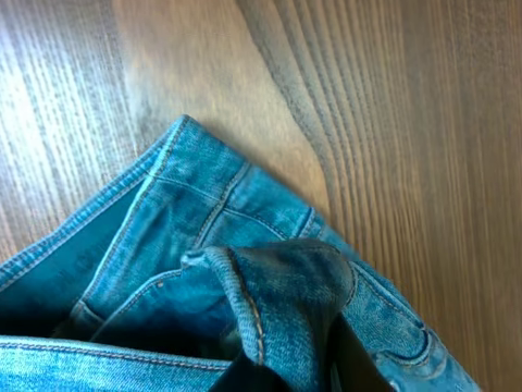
How far apart are the jaw tips and the denim located at (196, 270)?
1. 0.104 metres 2. 0.054 metres 3. 0.028 metres 4. 0.202 metres
1
